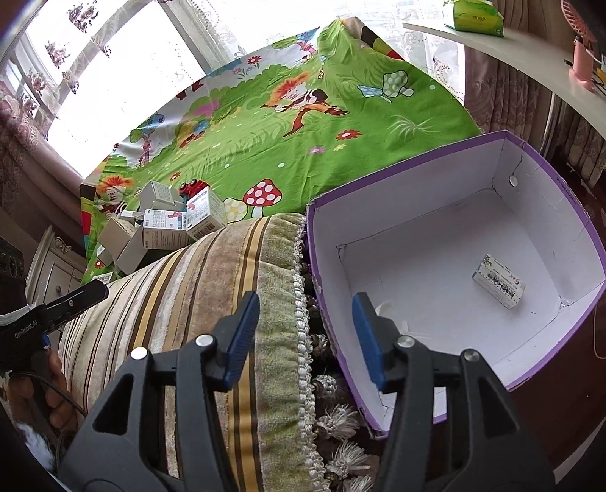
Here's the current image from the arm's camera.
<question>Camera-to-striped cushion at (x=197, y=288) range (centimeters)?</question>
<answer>15.9</answer>
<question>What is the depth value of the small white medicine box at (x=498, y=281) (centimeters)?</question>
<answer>20.5</answer>
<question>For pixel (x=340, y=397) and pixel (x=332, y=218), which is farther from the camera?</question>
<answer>pixel (x=332, y=218)</answer>
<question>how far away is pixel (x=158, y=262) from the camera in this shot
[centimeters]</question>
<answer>21.7</answer>
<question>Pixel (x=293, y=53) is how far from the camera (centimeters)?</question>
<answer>51.9</answer>
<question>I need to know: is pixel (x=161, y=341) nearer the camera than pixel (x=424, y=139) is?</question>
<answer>Yes</answer>
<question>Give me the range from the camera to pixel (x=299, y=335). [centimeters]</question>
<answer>14.7</answer>
